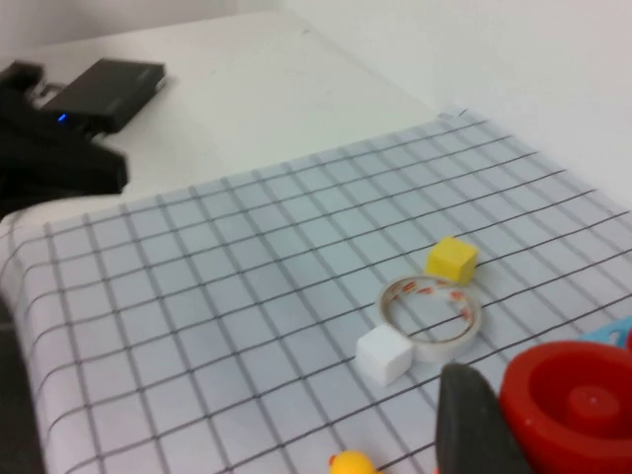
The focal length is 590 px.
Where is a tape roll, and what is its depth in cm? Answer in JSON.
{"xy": [429, 351], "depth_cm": 48.5}
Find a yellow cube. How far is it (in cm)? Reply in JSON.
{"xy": [452, 257], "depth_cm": 54.8}
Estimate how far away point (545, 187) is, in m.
0.697
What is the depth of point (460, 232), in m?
0.631
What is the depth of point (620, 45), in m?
0.602
